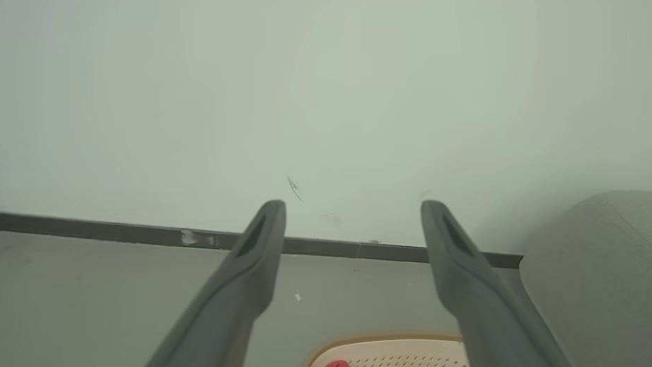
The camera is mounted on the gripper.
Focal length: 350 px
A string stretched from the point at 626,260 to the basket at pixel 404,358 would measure 34.1 centimeters.
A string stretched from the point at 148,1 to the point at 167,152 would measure 24.2 centimeters.
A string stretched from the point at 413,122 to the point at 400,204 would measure 18.4 centimeters.
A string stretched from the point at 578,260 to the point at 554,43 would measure 34.8 centimeters.
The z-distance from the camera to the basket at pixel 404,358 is 48.7 centimeters.
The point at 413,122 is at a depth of 57.6 centimeters.
